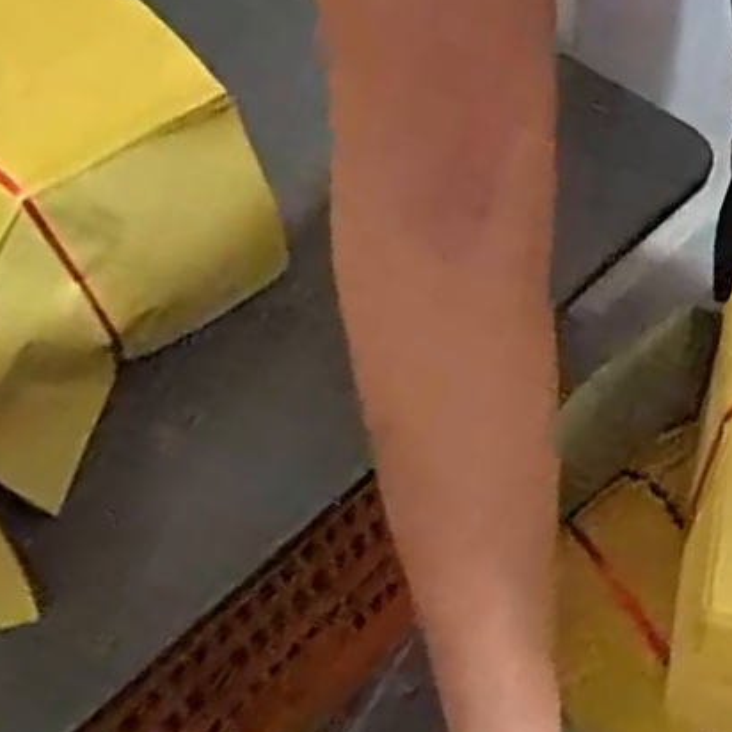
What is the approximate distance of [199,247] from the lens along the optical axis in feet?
2.22

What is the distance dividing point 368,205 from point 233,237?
0.38 metres

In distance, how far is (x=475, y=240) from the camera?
32.0 centimetres

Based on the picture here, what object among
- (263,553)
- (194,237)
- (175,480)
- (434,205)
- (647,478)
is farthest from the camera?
(263,553)

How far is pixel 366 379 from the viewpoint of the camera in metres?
0.33

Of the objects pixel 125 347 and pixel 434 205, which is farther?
pixel 125 347

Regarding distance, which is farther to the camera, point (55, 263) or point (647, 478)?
point (55, 263)

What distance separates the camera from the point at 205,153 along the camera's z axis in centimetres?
66.4

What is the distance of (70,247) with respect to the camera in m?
0.60

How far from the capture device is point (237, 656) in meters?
0.84

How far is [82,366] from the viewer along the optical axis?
0.66 meters

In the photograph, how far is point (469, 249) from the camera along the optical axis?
1.062 ft

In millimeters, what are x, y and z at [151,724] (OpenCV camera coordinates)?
(-146, 250, 812)

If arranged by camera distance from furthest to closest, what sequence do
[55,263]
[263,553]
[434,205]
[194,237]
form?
[263,553]
[194,237]
[55,263]
[434,205]

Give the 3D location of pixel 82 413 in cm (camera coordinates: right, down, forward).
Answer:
(-16.6, 2.5, 67.0)

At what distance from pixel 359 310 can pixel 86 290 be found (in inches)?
13.16

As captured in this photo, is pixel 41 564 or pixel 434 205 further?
pixel 41 564

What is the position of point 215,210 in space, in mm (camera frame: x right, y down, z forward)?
(-93, -100, 679)

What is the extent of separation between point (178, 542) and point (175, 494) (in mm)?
41

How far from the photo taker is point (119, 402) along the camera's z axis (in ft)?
2.29

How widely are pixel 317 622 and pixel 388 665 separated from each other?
0.12m

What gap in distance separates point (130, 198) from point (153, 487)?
0.719 feet

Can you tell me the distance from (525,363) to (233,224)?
393mm
